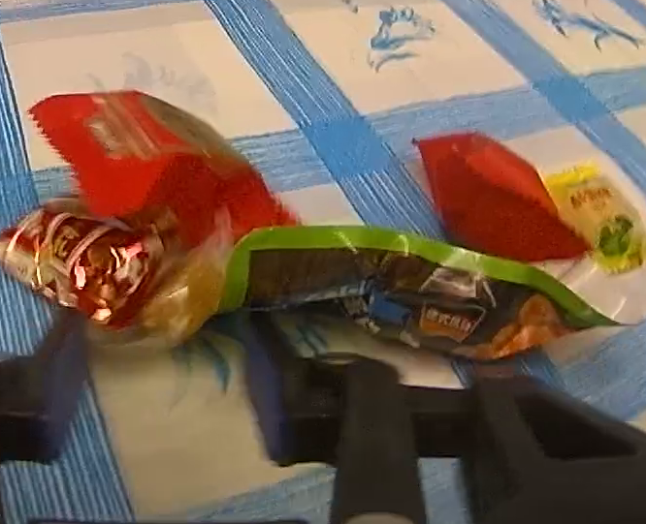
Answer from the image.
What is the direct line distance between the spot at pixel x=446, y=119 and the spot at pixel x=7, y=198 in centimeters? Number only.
15.8
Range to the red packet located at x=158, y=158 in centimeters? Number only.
15.7
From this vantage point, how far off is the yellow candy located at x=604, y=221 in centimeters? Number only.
22.6
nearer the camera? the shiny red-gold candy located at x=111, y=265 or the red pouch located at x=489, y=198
shiny red-gold candy
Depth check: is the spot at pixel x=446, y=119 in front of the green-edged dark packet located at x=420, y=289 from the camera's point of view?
nope
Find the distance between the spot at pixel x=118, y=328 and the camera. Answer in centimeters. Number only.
16.3
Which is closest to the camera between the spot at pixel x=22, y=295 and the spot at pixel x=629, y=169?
spot at pixel x=22, y=295
